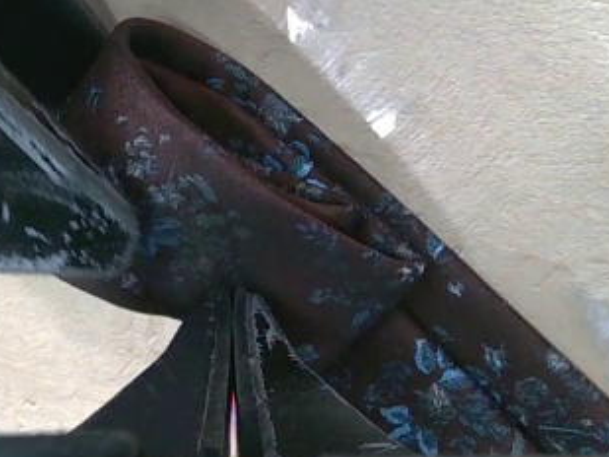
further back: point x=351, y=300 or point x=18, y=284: Point x=18, y=284
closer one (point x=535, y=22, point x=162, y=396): Point x=162, y=396
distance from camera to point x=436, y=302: 15.3 cm
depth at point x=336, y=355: 15.2 cm
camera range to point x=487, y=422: 15.1 cm
